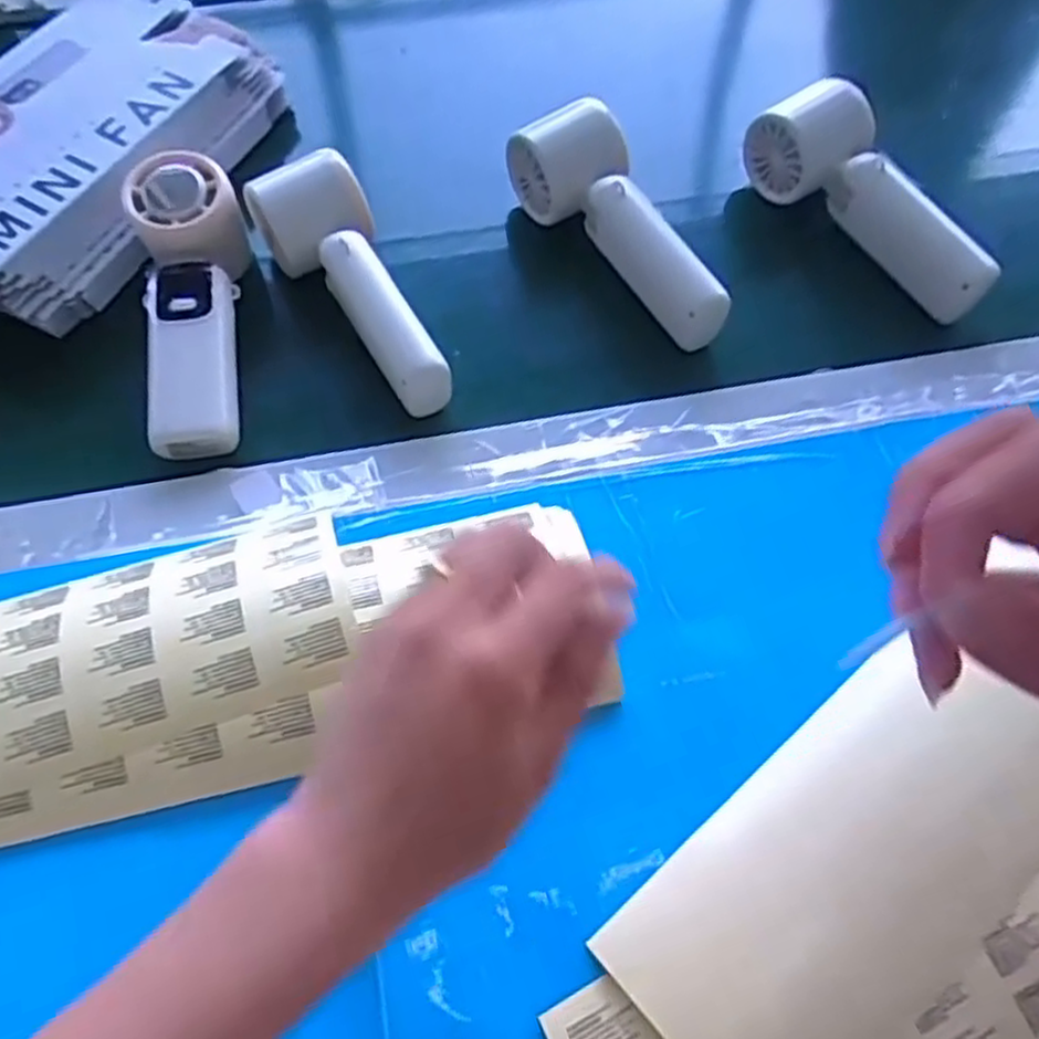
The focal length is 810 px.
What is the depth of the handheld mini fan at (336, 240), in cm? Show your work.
Opposite edges: (291, 162), (419, 418)
Actual size ≈ 15.4 cm
Apparent size = √((419 - 291)² + (418 - 162)²) = 286 px
Distance = focal length × actual size / apparent size = 810 × 15.4 / 286 = 43.6 cm
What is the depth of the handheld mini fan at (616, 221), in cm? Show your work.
Opposite edges: (542, 117), (694, 351)
Actual size ≈ 15.7 cm
Apparent size = √((694 - 542)² + (351 - 117)²) = 279 px
Distance = focal length × actual size / apparent size = 810 × 15.7 / 279 = 45.6 cm
